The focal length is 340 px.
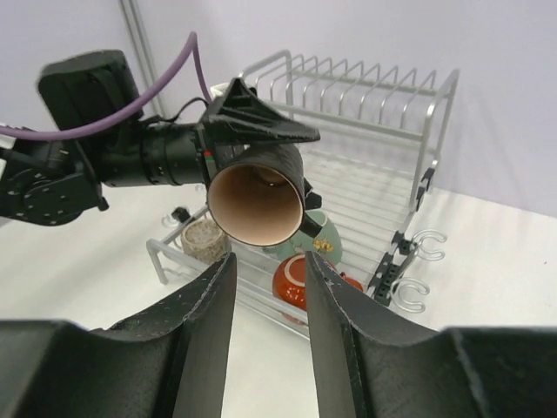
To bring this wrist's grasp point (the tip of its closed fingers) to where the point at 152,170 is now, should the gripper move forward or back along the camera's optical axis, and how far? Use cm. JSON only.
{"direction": "forward", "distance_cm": 15.6}

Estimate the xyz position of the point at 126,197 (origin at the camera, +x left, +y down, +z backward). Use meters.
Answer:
(0.320, -0.031, -0.717)

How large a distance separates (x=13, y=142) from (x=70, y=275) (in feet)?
1.112

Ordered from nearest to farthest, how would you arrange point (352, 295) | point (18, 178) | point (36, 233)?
point (352, 295)
point (18, 178)
point (36, 233)

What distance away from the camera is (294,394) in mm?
389

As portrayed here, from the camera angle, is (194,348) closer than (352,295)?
Yes

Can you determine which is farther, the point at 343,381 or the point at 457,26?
the point at 457,26

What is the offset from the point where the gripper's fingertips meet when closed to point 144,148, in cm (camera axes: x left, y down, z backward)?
(11.4, -7.6, -15.1)

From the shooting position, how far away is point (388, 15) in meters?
0.537

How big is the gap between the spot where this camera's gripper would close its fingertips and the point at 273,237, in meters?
0.096

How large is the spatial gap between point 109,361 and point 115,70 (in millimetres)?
279

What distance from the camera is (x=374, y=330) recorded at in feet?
0.227

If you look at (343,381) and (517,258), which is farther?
(517,258)

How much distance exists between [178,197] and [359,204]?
0.363 meters

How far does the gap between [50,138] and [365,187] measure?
547 millimetres

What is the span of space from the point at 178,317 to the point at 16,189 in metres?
0.277

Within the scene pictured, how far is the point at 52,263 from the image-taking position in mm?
580

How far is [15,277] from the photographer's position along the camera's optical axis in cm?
56.1

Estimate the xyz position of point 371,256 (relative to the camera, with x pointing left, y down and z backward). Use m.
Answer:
(-0.148, 0.071, -0.543)

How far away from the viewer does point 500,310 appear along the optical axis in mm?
454

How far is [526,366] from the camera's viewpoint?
0.033 m

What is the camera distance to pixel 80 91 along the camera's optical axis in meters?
0.258

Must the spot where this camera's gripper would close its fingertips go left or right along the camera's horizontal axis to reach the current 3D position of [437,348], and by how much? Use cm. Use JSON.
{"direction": "right", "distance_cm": 2.1}

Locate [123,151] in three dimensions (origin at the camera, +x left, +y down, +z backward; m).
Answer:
(0.138, -0.054, -0.301)

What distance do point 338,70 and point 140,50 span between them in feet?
1.753

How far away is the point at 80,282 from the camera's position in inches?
21.37

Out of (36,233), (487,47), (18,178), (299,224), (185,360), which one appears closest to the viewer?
(185,360)
